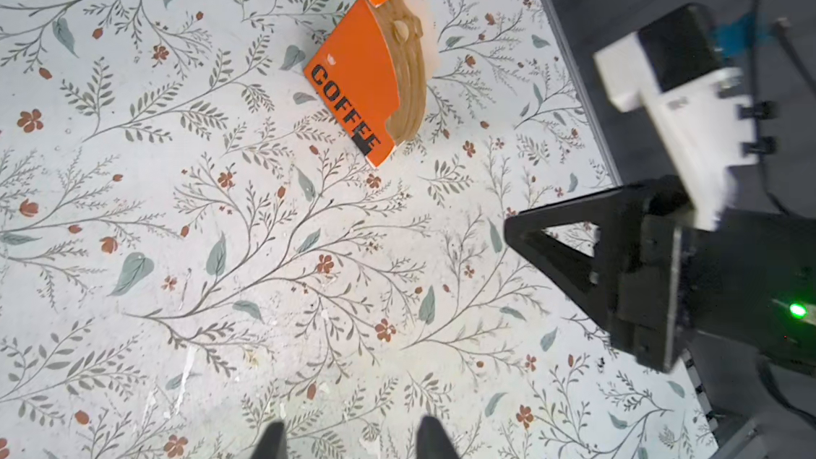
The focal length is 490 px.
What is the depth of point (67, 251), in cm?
33.8
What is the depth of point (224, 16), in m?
0.444
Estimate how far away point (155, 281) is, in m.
0.357
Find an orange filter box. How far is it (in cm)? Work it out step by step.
Location: (372, 67)
Endpoints: (332, 112), (433, 26)
Span in the image = sqrt((433 - 332)^2 + (112 - 26)^2) = 133 px
True span: about 11.4 cm
Distance from the camera = focal length * true span / span in the image = 490 * 11.4 / 133 = 42.0 cm
